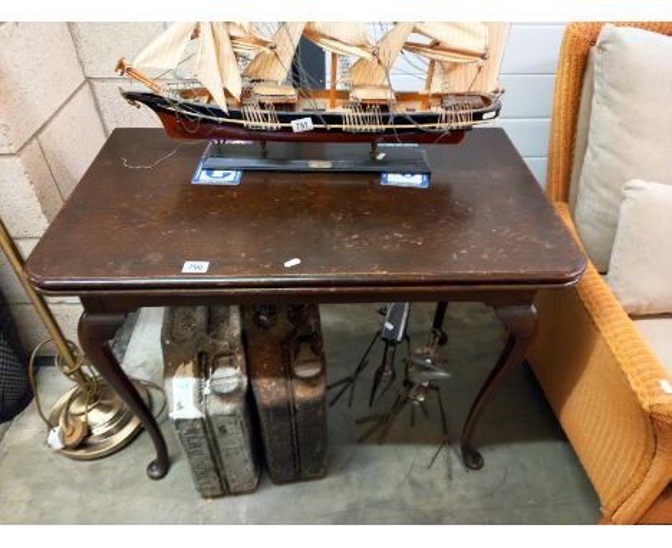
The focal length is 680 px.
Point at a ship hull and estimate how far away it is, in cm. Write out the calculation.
Location: (286, 132)
Edges: (128, 101), (493, 118)
Size in pixels = √((493 - 128)² + (118 - 101)²) = 365 px
True size ≈ 60.1 cm
Depth = focal length × true size / size in pixels = 680 × 60.1 / 365 = 112.0 cm
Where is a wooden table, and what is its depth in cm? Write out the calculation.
Location: (315, 228)
Edges: (35, 250), (573, 241)
Size in pixels = √((573 - 35)² + (250 - 241)²) = 538 px
True size ≈ 83.3 cm
Depth = focal length × true size / size in pixels = 680 × 83.3 / 538 = 105.3 cm
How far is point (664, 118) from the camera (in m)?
1.174
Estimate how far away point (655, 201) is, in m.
1.149
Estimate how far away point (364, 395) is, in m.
1.540
